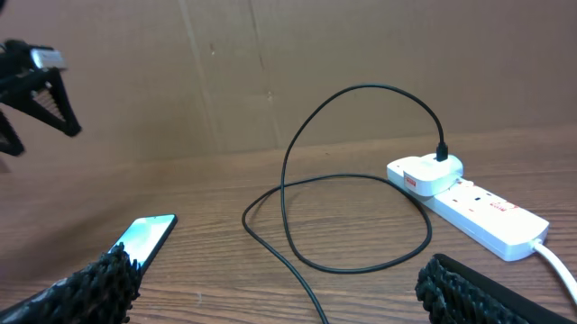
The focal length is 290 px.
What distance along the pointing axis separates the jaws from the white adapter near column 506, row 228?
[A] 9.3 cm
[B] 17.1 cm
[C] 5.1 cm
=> B
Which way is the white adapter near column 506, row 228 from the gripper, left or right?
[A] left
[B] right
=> B
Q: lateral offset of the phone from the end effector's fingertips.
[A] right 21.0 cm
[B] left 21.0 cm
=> B
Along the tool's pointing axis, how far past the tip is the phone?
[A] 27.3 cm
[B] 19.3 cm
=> A
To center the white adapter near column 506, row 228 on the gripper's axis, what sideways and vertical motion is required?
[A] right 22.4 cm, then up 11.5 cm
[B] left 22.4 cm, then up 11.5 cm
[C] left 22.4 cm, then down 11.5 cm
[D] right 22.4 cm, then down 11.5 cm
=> D
